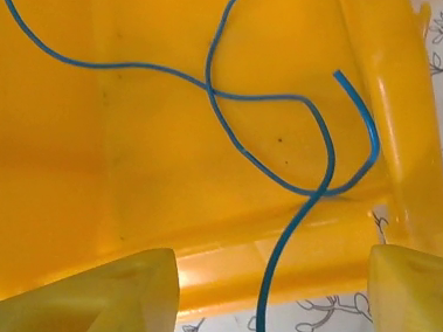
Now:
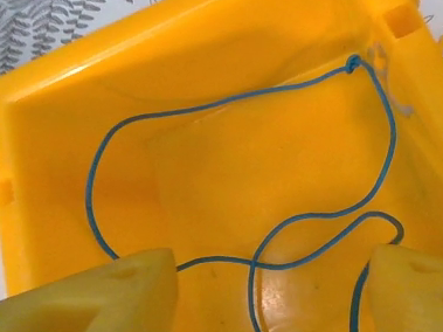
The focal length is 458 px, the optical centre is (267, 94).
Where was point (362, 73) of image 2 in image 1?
out of view
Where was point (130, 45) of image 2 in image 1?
out of view
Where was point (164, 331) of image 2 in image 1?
on the gripper
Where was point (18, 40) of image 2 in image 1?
out of view
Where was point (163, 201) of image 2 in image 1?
out of view
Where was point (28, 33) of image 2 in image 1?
out of view
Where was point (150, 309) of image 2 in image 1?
on the gripper
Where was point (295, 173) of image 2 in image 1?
out of view
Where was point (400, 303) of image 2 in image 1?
on the gripper
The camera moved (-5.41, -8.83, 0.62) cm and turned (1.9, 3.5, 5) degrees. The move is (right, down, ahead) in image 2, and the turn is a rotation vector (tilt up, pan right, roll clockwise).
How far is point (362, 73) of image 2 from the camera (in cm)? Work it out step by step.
Same point in image 1: out of view, so can't triangulate
Depth ~ 18.0 cm
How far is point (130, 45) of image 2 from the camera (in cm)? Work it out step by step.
Same point in image 1: out of view, so can't triangulate
Depth ~ 12.6 cm
